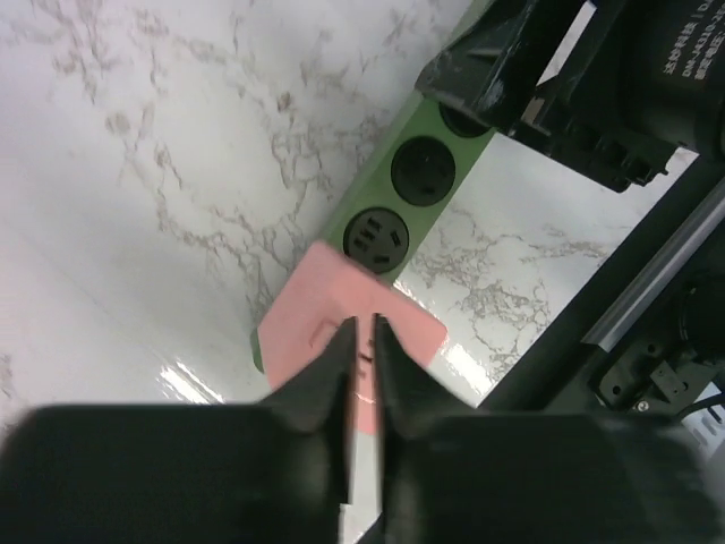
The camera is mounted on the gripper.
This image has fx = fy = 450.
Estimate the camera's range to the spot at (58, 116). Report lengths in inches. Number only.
9.7
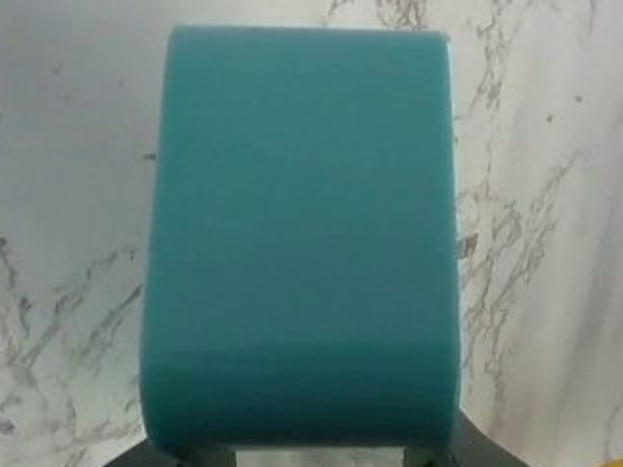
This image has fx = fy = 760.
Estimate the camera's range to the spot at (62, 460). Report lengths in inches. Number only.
7.4
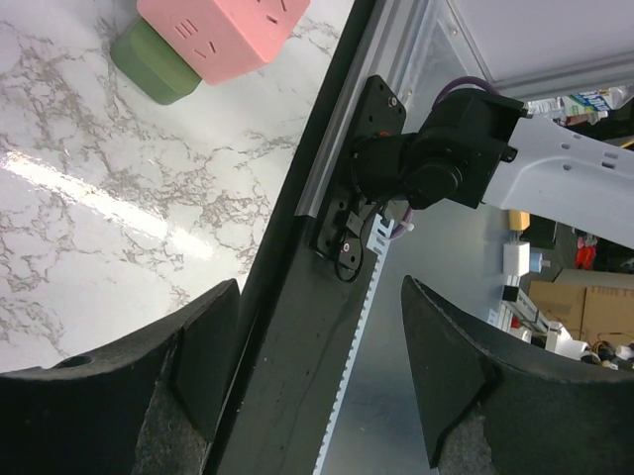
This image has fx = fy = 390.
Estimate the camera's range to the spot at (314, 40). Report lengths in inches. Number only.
13.8
